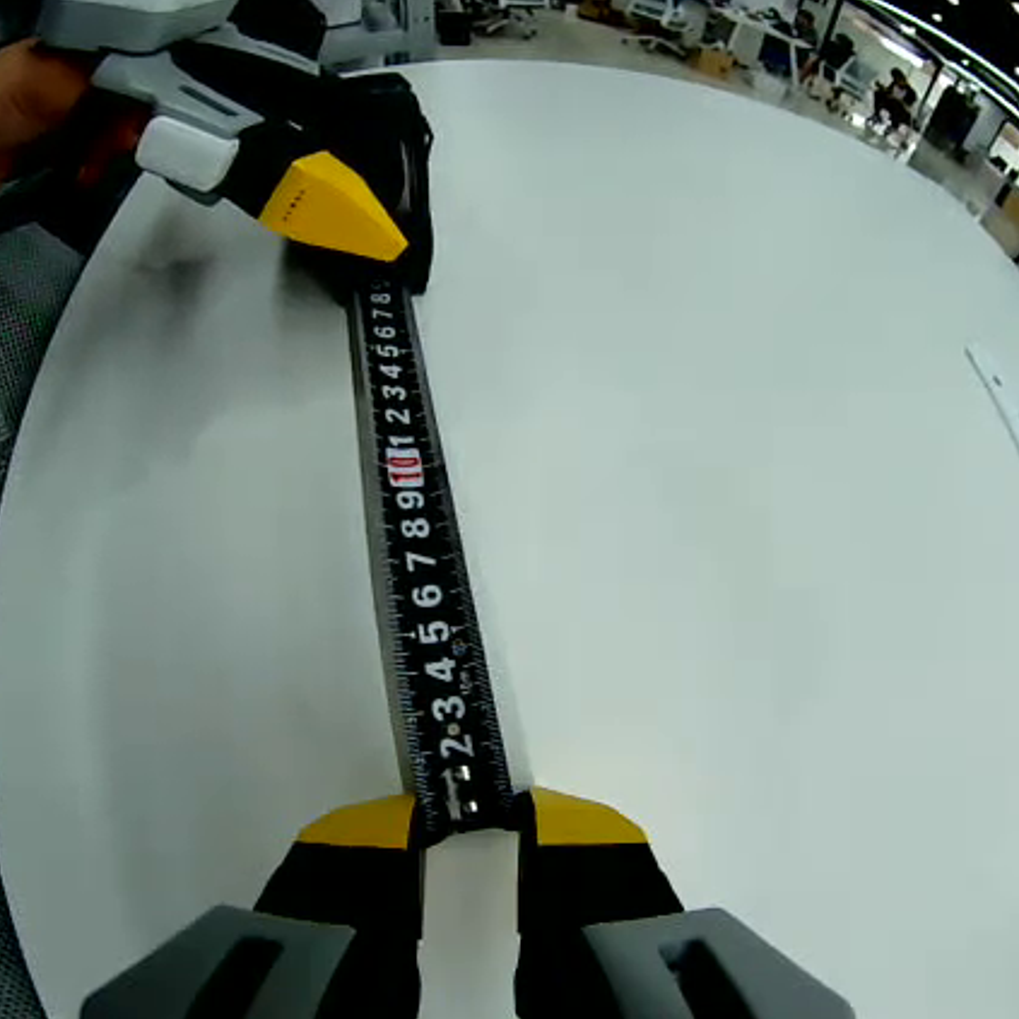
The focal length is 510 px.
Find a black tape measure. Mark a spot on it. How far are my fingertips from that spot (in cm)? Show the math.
Where the fingertips would meet: at (486, 773), depth ≈ 12.5 cm
Black tape measure: at (430, 637), depth ≈ 12.2 cm
Ahead = object depth − fingertip depth = 12.2 − 12.5 = -0.3 cm
Right of the fingertips ≈ -1.4 cm
Down from the fingertips ≈ -3.8 cm
Total distance = √(ahead² + right² + down²) = √((-0.3)² + (-1.4)² + (-3.8)²) = 4.1 cm
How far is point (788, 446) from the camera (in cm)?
17.1
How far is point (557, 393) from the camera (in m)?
0.174
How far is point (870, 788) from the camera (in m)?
0.125
